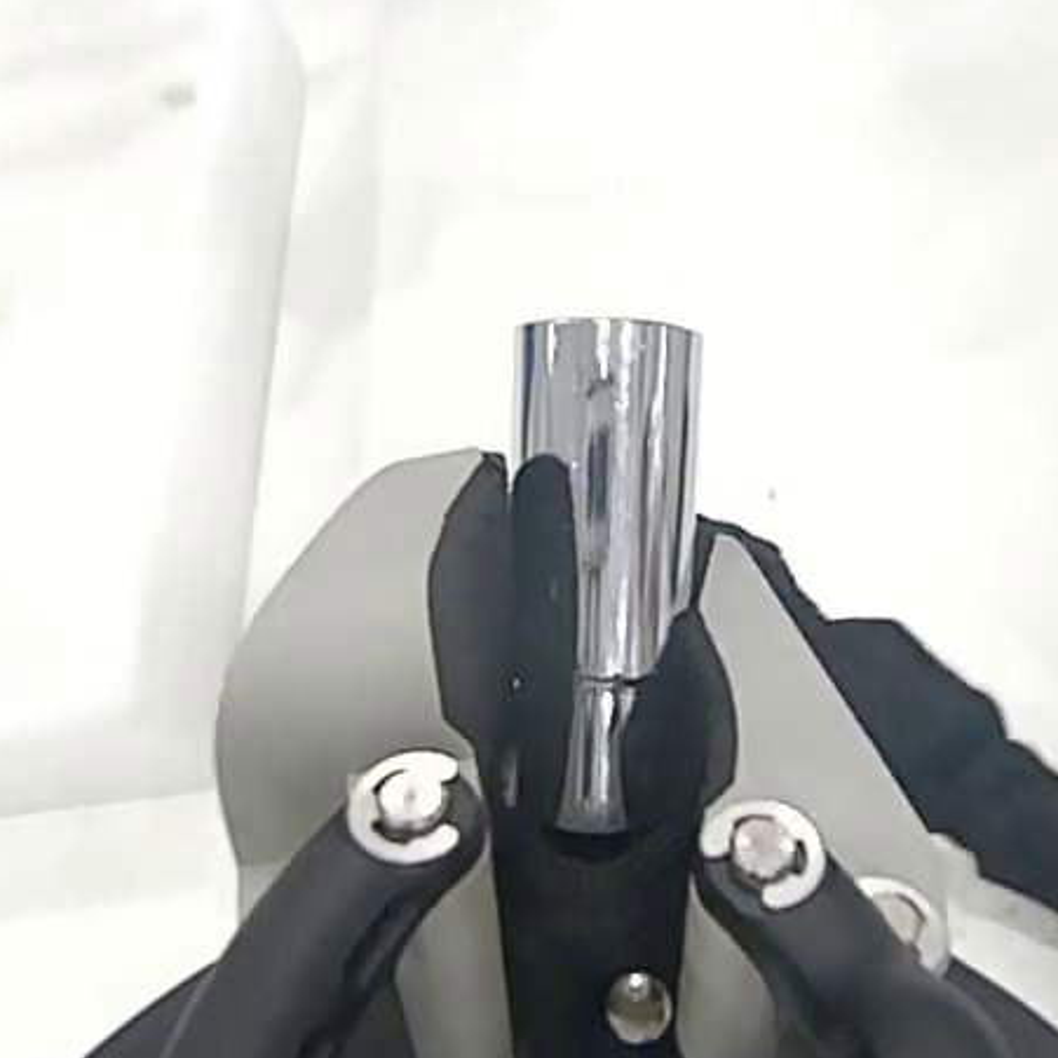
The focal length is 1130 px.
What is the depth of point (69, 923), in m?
0.280
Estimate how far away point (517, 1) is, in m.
0.442
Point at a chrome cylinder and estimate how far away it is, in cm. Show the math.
Position in the image: (608, 496)
Edge pixels: (607, 317), (607, 829)
Size in pixels = 829 − 317 = 512 px
True size ≈ 4.9 cm
Distance from the camera = focal length × true size / size in pixels = 1130 × 4.9 / 512 = 10.8 cm
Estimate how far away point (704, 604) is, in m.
0.112
